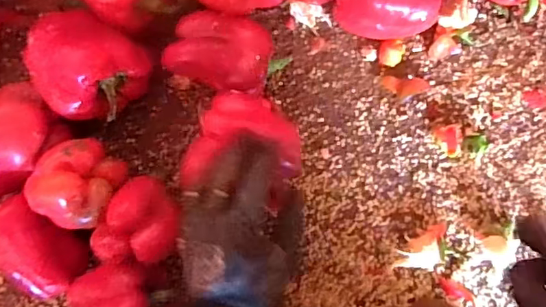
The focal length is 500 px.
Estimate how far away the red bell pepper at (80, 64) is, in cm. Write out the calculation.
Opposite edges: (24, 64), (153, 64)
Physical size ≈ 13.3 cm
Size in pixels = 153 − 24 = 129 px
Distance from the camera = focal length × physical size / size in pixels = 500 × 13.3 / 129 = 51.6 cm
